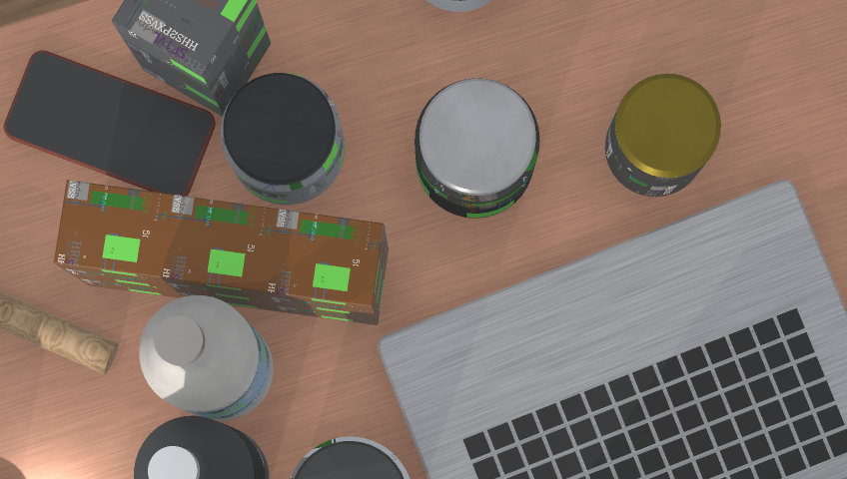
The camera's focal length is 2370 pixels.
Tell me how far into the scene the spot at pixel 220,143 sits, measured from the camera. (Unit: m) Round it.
1.8 meters
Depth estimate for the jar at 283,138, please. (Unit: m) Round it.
1.7 meters
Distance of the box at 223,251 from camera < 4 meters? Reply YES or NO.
YES
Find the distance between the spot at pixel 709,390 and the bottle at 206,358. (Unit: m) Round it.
0.4 meters
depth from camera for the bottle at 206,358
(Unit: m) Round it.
1.5 meters
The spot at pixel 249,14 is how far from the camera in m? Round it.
1.6 meters
